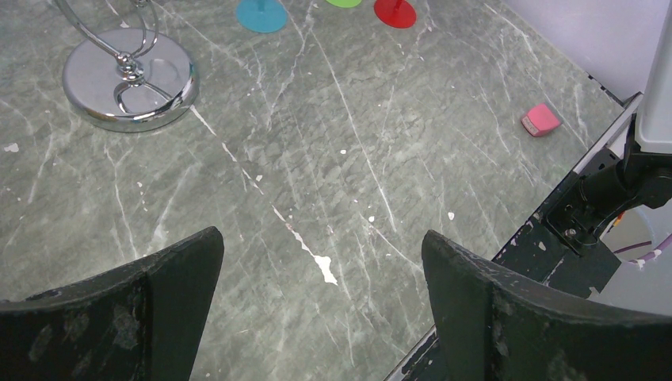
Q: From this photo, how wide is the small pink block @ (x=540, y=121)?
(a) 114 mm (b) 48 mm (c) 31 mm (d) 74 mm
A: (b) 48 mm
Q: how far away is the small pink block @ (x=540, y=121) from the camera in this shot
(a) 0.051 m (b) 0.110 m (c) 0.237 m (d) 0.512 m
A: (d) 0.512 m
